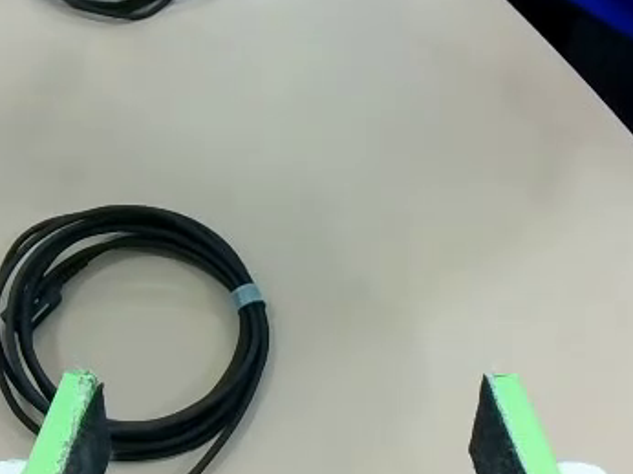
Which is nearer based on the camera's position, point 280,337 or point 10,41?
point 280,337

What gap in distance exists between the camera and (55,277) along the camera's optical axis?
0.327 metres

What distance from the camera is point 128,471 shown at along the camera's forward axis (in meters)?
0.291

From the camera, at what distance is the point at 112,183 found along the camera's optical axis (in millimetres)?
381

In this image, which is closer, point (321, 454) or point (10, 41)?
point (321, 454)

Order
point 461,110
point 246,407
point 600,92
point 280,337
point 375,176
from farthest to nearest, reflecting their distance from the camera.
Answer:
1. point 600,92
2. point 461,110
3. point 375,176
4. point 280,337
5. point 246,407

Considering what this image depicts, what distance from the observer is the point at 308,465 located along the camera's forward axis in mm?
311

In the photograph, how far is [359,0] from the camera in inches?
21.00

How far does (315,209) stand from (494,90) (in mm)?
199

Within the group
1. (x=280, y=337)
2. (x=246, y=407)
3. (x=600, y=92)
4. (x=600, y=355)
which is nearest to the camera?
(x=246, y=407)

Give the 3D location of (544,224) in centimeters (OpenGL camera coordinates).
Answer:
(15.4, 0.8, -43.0)

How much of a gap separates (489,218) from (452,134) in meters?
0.072

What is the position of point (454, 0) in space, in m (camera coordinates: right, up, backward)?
(0.127, 0.211, -0.561)

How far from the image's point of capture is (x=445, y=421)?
338 mm

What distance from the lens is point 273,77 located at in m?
0.458

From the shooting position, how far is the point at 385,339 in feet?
1.179

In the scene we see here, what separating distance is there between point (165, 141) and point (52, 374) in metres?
0.167

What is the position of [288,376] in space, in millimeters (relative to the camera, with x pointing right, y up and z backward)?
(-14, -72, -336)

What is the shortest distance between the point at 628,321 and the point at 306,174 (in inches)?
9.12

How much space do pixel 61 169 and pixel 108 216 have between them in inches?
2.46

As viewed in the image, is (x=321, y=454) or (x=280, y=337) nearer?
(x=321, y=454)

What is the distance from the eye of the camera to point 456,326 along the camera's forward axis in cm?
37.3

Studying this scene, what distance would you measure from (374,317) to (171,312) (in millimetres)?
111
